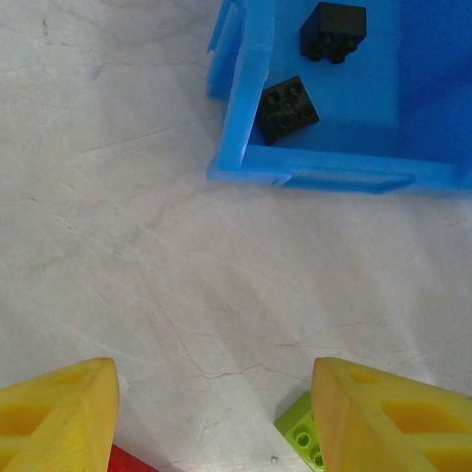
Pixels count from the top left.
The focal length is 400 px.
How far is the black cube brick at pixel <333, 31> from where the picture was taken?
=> 0.244 meters, roughly.
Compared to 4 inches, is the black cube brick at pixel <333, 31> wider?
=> nope
